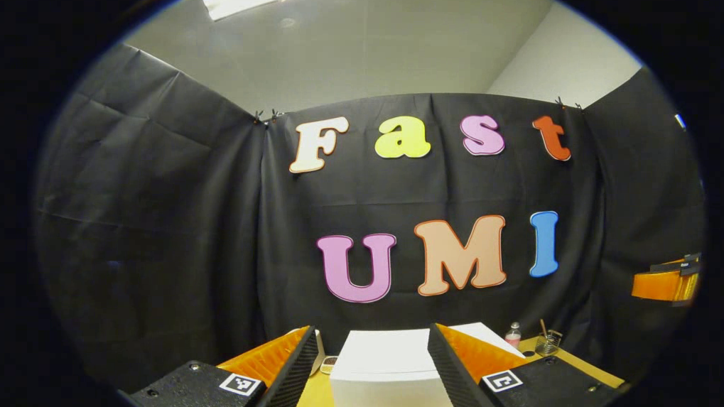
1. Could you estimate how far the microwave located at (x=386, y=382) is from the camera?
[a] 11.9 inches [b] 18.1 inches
[a]
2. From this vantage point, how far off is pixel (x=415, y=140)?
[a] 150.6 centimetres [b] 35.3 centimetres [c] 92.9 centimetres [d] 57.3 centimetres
[c]
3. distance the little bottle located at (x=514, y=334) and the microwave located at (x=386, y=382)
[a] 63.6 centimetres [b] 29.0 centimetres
[a]
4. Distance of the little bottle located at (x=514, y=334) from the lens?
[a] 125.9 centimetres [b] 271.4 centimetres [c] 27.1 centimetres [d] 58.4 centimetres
[d]
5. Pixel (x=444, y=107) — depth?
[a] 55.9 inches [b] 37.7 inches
[b]
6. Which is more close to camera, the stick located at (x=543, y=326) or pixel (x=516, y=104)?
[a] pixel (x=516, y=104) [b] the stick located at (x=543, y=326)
[b]
